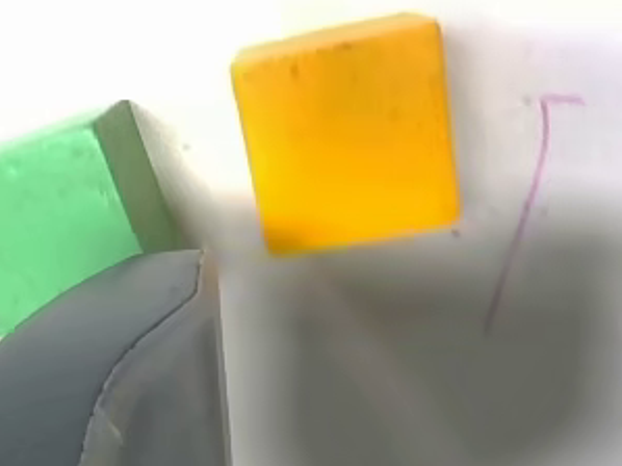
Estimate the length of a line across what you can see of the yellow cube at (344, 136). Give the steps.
Actual span ≈ 4.0 cm
Edge pixels: (248, 155), (450, 116)
Span in the image = √((450 − 248)² + (155 − 116)²) = 206 px
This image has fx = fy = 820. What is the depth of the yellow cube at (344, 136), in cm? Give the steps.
Depth = focal length × actual span ÷ span in the image = 820 × 4.0 ÷ 206 = 15.9 cm
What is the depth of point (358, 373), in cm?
22.5
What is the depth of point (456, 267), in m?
0.211
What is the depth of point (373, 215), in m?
0.166
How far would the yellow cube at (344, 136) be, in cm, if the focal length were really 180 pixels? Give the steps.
Depth = focal length × actual span ÷ span in the image = 180 × 4.0 ÷ 206 = 3.5 cm
